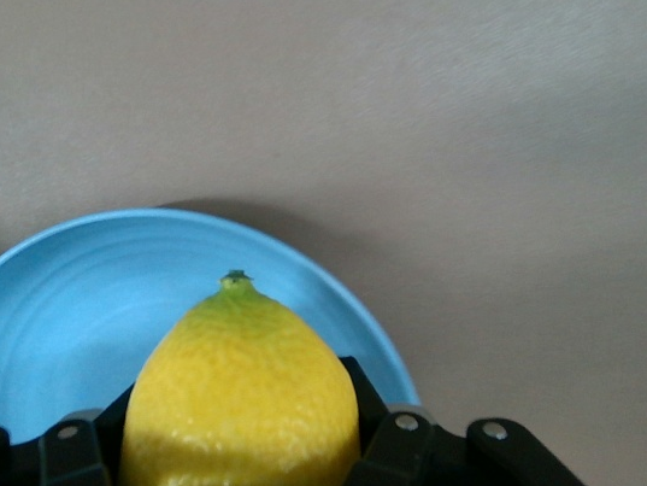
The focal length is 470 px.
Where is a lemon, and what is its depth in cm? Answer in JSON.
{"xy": [242, 402], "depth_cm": 9.7}
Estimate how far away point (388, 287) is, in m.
0.19
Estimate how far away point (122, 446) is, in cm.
10.2
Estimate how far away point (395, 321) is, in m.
0.19
